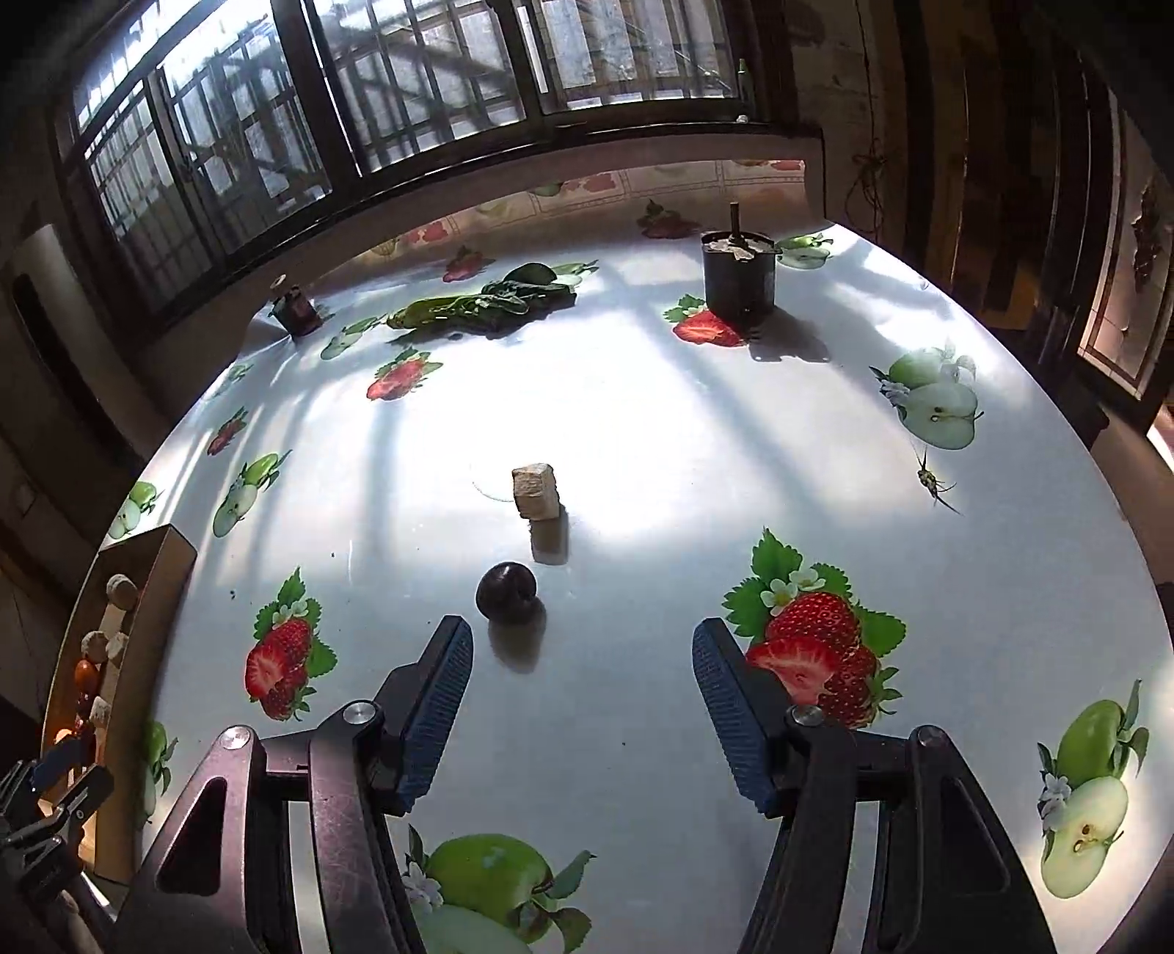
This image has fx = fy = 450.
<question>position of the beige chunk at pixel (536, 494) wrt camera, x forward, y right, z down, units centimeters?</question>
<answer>(20.6, -2.0, -0.5)</answer>
